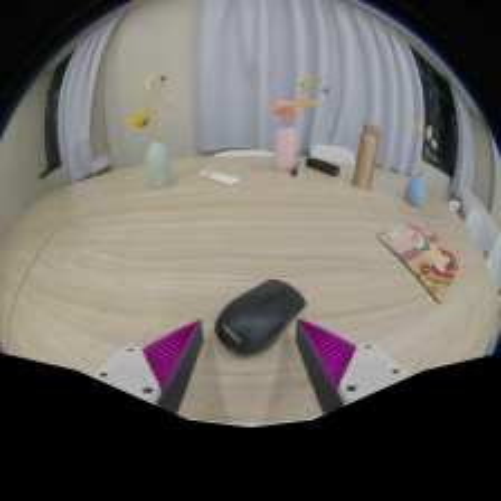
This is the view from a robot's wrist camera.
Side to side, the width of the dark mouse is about 2.2 inches.
